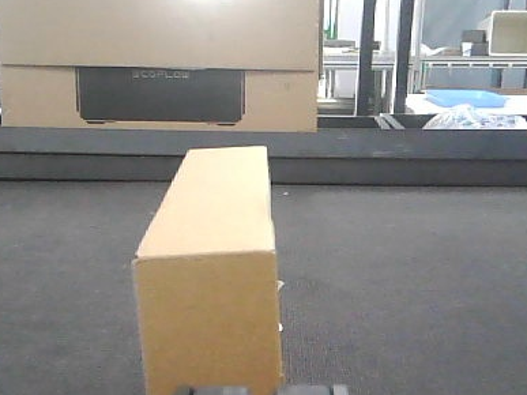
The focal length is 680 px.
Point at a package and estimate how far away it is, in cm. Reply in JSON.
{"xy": [210, 296], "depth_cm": 30.8}
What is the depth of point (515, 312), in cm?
56.4
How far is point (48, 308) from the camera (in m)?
0.567
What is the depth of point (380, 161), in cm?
97.8
